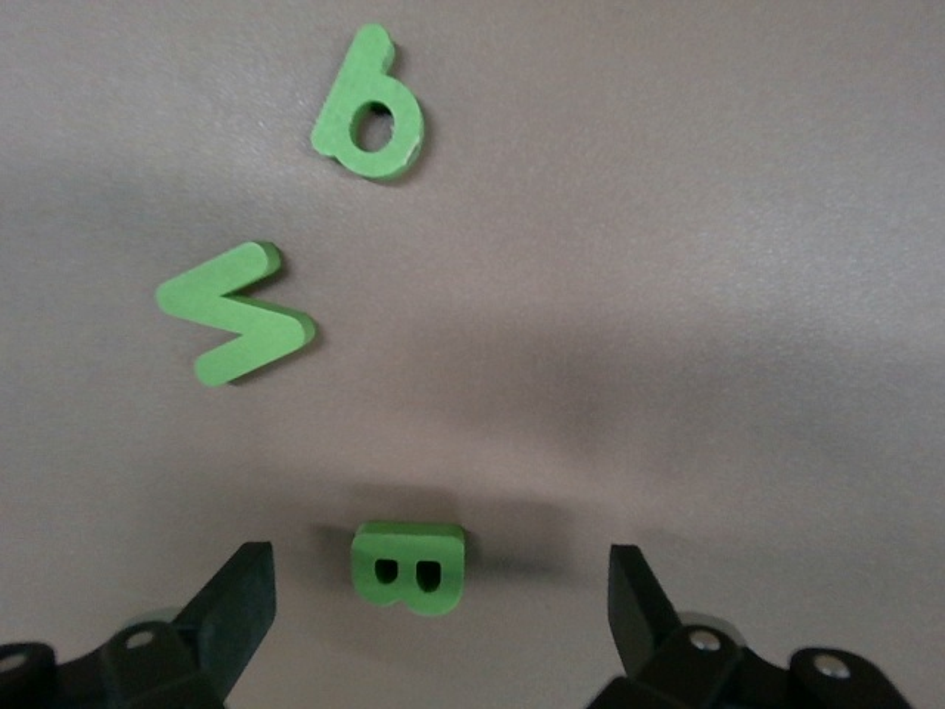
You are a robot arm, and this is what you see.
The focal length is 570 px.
Shifting the gripper to the camera's right: is that moving closer to the green zigzag letter at (198, 296)?
[A] yes
[B] no
[B]
In standard image pixel coordinates, would the check x(the small chunky green toy letter at (362, 87)) < x(the green zigzag letter at (198, 296)) pass?
[A] yes
[B] no
[B]
